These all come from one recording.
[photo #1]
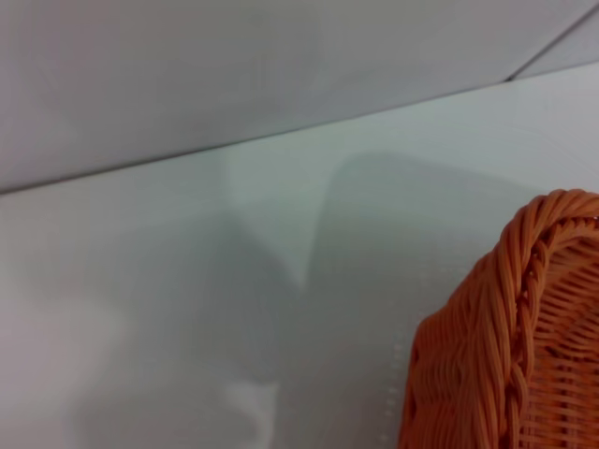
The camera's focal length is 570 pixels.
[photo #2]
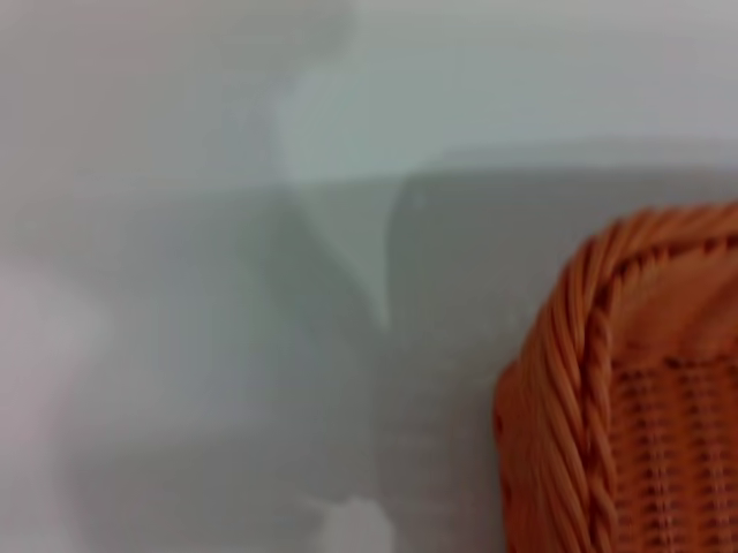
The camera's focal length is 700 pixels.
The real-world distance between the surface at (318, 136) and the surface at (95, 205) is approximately 0.076 m.
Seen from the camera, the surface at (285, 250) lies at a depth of 0.235 m.
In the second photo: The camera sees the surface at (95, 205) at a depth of 0.227 m.
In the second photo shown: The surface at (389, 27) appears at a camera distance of 0.247 m.
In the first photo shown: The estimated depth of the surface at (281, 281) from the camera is 0.277 m.
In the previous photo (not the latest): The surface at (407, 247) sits 0.292 m from the camera.
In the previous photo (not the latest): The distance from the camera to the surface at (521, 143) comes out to 0.328 m.
